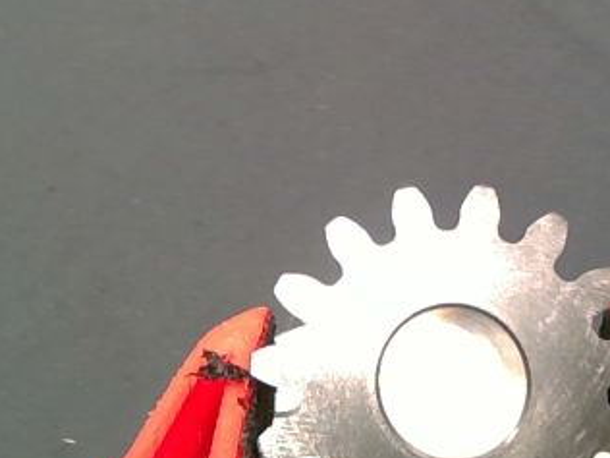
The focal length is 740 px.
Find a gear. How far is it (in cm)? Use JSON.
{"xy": [441, 377], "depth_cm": 7.6}
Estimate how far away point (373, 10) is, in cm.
25.4
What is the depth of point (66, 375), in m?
0.22
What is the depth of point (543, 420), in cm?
7.5
